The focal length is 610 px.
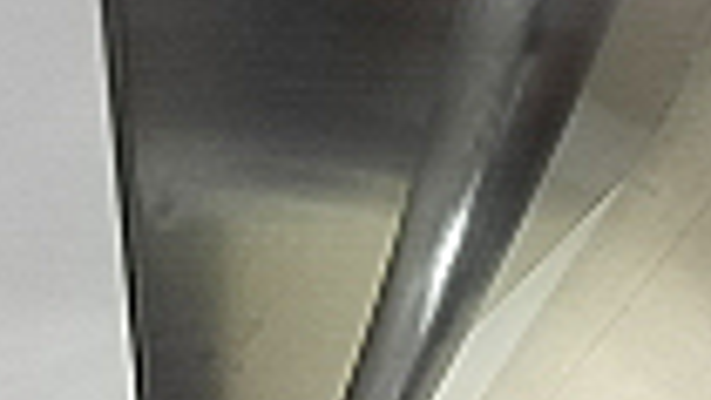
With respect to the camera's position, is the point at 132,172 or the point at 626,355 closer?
the point at 132,172

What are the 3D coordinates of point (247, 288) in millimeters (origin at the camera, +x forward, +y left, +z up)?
(188, 33, -27)

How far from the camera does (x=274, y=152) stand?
15.9 cm

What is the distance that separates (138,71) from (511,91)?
0.262ft

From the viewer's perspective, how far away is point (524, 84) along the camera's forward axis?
13.8 cm

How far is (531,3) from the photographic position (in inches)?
5.12

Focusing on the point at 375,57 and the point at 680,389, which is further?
the point at 680,389

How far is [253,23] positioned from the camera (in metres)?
0.135

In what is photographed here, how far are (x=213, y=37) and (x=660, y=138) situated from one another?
0.847m

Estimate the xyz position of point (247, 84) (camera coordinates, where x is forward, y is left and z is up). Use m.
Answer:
(0.143, 0.025, 0.026)

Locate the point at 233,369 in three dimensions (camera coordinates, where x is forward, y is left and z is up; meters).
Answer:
(0.216, 0.043, -0.060)

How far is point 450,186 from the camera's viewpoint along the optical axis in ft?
0.492

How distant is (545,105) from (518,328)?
862mm

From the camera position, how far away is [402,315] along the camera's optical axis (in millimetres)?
166

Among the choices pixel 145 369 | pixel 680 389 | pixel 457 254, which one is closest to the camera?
pixel 457 254

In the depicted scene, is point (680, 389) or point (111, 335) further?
point (680, 389)

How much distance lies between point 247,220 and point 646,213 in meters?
0.864

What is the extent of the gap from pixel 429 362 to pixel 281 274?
0.053 meters

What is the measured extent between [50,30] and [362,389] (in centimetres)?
13.3

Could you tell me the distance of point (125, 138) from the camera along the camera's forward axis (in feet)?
0.436

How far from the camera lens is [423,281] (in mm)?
160

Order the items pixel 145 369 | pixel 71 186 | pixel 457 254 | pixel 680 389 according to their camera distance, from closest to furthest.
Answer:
pixel 71 186, pixel 457 254, pixel 145 369, pixel 680 389

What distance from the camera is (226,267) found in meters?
0.177
